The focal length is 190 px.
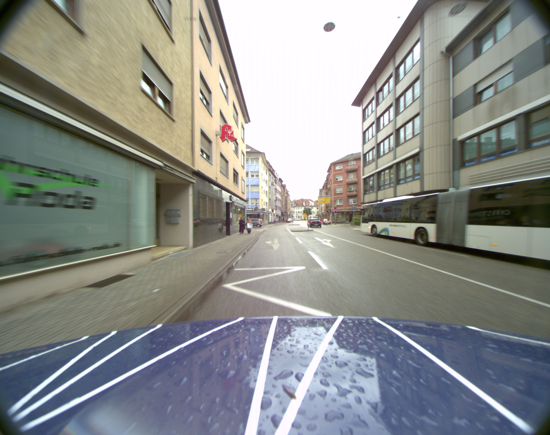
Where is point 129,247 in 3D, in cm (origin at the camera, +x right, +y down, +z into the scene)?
(-402, 77, 528)

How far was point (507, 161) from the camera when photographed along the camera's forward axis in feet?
35.3

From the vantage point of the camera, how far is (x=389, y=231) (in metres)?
13.4

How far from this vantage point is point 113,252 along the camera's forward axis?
4.87 meters

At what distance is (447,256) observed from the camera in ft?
26.6

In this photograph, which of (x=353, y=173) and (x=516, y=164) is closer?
(x=516, y=164)

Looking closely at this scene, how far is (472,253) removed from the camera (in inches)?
355

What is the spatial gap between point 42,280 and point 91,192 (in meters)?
1.87

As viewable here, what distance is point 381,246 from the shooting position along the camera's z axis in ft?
34.9

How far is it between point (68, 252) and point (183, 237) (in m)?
5.17

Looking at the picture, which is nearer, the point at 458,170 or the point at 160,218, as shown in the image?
the point at 160,218

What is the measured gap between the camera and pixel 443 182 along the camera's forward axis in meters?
14.2

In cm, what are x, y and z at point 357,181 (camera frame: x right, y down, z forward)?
(2025, -963, 4826)

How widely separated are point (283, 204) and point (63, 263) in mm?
74187

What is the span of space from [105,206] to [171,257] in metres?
3.56

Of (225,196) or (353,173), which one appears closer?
(225,196)

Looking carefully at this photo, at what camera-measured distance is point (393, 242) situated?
13.0 meters

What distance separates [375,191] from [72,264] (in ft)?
85.3

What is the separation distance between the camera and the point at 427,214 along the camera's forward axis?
10.5 meters

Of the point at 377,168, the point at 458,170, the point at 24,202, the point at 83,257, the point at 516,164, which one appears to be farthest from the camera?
the point at 377,168

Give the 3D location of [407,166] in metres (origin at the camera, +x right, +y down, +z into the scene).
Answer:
(11.92, -4.80, 17.54)

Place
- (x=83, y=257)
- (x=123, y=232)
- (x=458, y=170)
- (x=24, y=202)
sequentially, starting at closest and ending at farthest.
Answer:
(x=24, y=202), (x=83, y=257), (x=123, y=232), (x=458, y=170)

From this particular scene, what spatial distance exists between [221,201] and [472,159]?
17.2m
